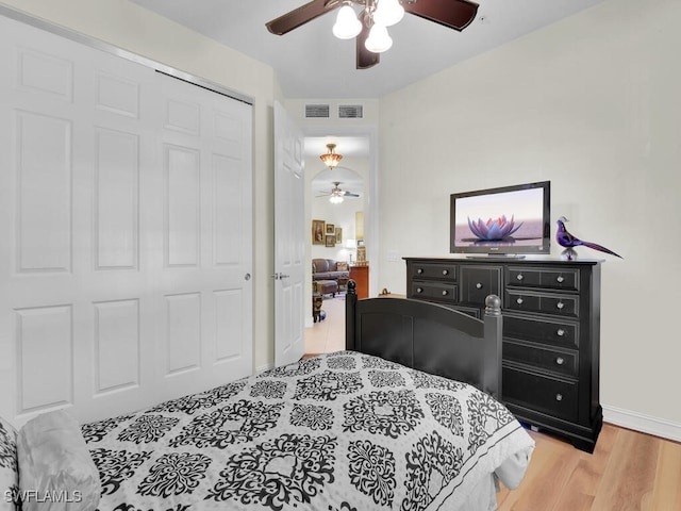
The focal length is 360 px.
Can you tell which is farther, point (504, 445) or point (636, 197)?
point (636, 197)

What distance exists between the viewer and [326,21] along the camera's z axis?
8.59 ft

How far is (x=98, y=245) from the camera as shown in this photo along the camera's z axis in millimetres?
2250

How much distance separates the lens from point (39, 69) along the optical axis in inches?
80.7

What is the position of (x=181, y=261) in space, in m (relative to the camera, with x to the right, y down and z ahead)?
(-1.16, 0.04, 2.65)

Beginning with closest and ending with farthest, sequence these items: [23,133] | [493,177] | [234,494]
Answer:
[234,494] < [23,133] < [493,177]

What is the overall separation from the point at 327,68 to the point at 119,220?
84.6 inches

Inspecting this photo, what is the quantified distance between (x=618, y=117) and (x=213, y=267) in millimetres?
2987

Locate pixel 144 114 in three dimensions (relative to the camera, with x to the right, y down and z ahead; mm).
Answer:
(-1326, -952, 2451)

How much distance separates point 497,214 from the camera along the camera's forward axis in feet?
8.71

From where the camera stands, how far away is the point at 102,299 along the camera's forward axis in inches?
89.3

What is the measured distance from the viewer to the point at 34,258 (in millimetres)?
2023

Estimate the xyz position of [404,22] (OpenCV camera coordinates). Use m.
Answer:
(0.46, -1.65, 2.58)

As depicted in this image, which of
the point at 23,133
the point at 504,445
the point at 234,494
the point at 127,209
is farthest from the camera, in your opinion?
the point at 127,209

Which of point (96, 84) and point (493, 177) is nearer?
point (96, 84)

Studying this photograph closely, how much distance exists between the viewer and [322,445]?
0.97 m

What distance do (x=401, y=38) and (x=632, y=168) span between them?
1.83 m

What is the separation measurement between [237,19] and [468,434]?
288cm

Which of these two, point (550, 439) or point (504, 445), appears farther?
point (550, 439)

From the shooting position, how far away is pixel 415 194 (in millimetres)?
3486

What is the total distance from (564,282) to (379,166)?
2.20 meters

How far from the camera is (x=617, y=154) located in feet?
7.64

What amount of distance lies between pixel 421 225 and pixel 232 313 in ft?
6.16
